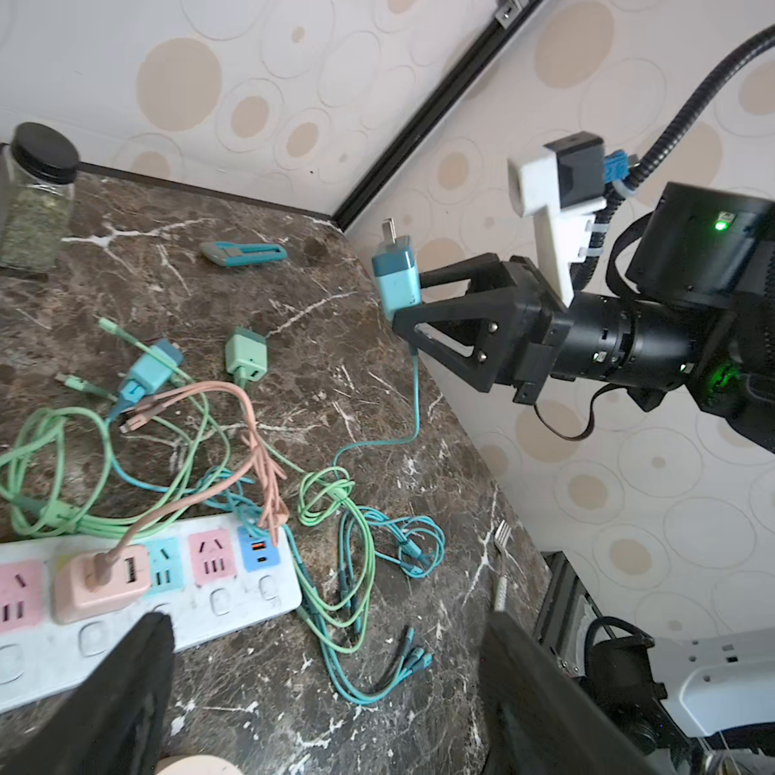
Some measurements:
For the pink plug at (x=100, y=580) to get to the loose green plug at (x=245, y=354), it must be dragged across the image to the right.
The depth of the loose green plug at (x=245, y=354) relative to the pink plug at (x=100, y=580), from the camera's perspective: farther.
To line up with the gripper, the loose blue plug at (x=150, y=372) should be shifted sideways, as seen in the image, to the right.
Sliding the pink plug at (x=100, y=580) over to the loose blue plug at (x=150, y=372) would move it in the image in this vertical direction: up.
